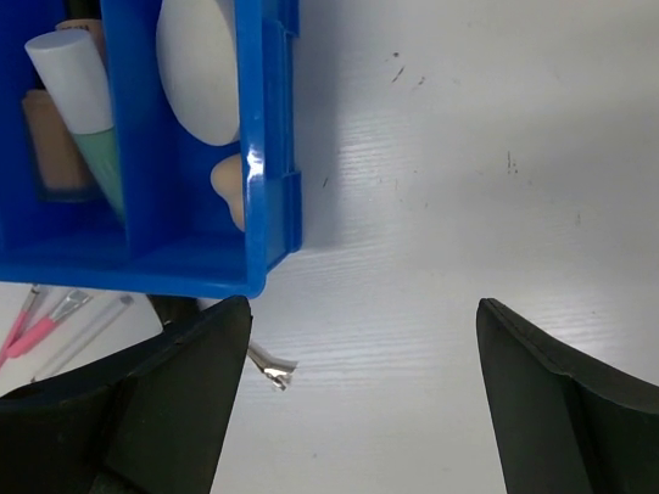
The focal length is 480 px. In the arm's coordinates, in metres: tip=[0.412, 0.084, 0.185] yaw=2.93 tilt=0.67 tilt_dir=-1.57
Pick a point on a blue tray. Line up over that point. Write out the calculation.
Blue tray: pixel (178, 245)
Going straight down, the gripper lands at: (414, 222)
Error right in the image ≈ -0.149 m
Error up in the image ≈ -0.015 m
Image right, in the arm's axes = (cos(yaw), sin(yaw)) = (cos(2.93), sin(2.93)) = (-0.978, 0.210)
Image up, in the arm's axes = (-sin(yaw), cos(yaw)) = (-0.210, -0.978)
Move = error right × image right + error up × image up = -0.149 × (-0.978, 0.210) + (-0.015) × (-0.210, -0.978) = (0.149, -0.017) m
Goal = tip + move = (0.412, 0.084) + (0.149, -0.017) = (0.561, 0.067) m
Distance to move = √(0.149² + (-0.017)²) = 0.150 m
Lined up before the move (within 0.02 m)? 0.150 ≥ 0.02, so no
